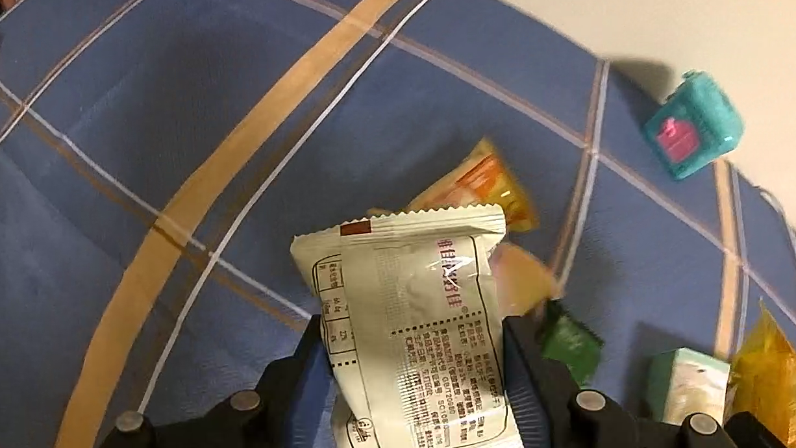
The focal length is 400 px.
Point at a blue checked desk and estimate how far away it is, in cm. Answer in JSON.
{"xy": [156, 141], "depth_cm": 22.1}
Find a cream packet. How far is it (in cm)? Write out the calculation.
Position in the image: (415, 343)
Opposite edges: (330, 363), (500, 324)
Size in the image = √((500 − 330)² + (363 − 324)²) = 174 px
True size ≈ 4.8 cm
Distance from the camera = focal length × true size ÷ size in the image = 400 × 4.8 ÷ 174 = 11.0 cm
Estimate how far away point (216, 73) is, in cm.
25.4
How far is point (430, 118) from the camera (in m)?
0.28
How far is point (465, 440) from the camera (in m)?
0.10
